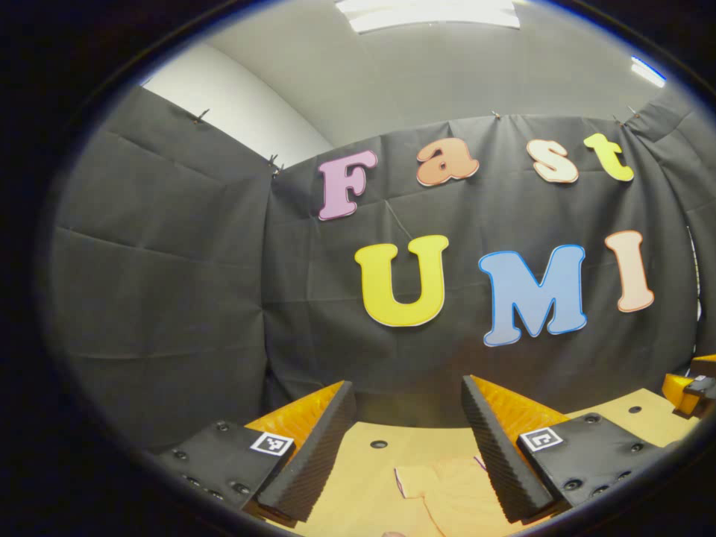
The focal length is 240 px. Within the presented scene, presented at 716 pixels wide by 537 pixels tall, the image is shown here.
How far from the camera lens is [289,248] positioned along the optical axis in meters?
1.14

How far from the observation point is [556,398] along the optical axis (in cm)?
47.8

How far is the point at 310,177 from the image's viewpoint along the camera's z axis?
123.6cm

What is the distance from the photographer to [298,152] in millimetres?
2584

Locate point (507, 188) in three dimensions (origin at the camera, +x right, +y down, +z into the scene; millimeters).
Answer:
(537, -349, 710)

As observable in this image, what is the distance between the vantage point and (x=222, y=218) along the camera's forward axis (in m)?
1.03

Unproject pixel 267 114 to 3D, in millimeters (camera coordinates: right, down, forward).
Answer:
(-1225, -2084, 2176)

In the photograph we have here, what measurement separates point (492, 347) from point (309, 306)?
727 mm

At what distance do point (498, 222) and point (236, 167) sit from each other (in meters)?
1.42

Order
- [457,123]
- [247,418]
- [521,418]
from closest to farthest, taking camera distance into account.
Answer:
[521,418] → [247,418] → [457,123]

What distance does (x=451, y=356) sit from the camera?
0.68m

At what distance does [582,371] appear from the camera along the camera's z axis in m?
0.46

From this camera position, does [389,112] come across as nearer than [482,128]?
No

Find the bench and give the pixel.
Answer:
(363, 477)

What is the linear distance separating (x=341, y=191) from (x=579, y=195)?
41.25 inches

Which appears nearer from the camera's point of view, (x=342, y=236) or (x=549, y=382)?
(x=549, y=382)

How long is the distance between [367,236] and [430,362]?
594mm

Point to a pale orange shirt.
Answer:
(441,496)

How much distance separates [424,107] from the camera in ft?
7.49
